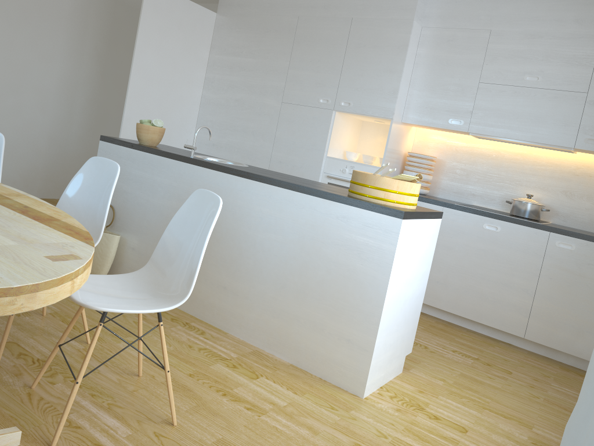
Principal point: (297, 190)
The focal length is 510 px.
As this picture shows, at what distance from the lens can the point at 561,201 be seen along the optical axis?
4224mm

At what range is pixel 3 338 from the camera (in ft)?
7.17

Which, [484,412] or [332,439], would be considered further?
[484,412]

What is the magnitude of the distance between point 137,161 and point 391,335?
80.3 inches

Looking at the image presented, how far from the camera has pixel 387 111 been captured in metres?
4.47

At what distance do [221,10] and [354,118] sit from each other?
192 cm

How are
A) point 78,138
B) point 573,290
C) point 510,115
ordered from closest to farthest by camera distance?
point 573,290 → point 510,115 → point 78,138

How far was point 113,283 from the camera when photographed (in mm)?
2098

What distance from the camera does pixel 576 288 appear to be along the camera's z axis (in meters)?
3.62

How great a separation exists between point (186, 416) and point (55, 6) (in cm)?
498

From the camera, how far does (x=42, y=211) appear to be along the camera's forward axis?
1923 millimetres

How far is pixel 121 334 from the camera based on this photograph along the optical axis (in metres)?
2.71

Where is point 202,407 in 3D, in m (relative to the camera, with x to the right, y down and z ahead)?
(-0.40, 0.91, 2.16)

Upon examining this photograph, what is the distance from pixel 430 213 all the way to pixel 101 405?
1.82m

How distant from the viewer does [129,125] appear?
16.4 feet

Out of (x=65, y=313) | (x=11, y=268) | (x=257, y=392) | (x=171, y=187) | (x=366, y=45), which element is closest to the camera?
(x=11, y=268)

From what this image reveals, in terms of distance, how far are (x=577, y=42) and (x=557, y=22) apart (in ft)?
0.74

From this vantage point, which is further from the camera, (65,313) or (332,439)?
(65,313)

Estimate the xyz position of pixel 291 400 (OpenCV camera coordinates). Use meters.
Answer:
(-0.03, 0.97, 2.37)

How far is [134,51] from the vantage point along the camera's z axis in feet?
16.0

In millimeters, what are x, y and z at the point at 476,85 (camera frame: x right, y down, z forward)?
(1488, -868, 4254)

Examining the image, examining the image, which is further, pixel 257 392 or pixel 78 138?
pixel 78 138

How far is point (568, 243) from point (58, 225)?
3.36 metres
